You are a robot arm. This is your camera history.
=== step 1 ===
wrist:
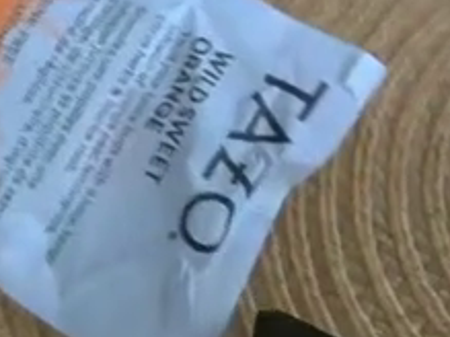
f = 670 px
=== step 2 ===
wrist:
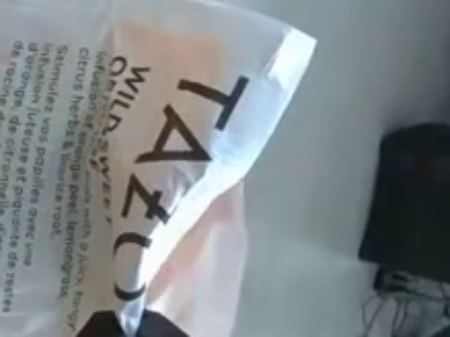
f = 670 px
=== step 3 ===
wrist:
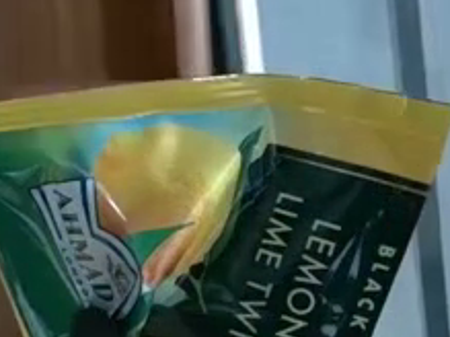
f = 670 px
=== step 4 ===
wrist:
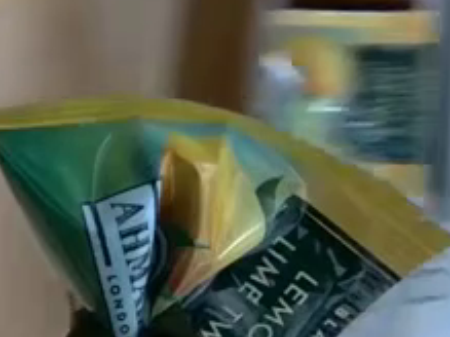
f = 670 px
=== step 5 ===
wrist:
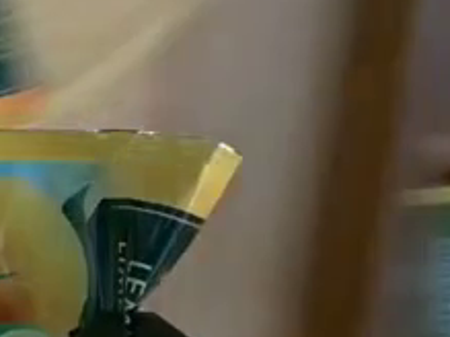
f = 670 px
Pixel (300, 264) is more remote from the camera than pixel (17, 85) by 4.2 cm.
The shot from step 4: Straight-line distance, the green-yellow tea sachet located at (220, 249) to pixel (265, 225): 1.1 cm.
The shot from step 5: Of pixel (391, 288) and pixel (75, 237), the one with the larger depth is pixel (391, 288).
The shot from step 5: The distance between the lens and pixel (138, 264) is 11.1 cm.
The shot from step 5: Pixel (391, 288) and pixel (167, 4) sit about 11.2 cm from each other.
